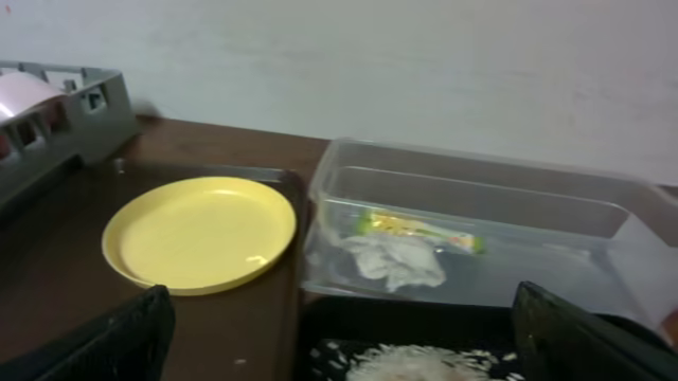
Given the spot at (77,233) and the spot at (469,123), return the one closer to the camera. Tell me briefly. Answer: The spot at (77,233) is the nearer one.
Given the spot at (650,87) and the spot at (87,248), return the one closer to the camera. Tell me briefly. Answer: The spot at (87,248) is the nearer one.
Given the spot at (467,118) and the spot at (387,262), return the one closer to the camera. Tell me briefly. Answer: The spot at (387,262) is the nearer one.
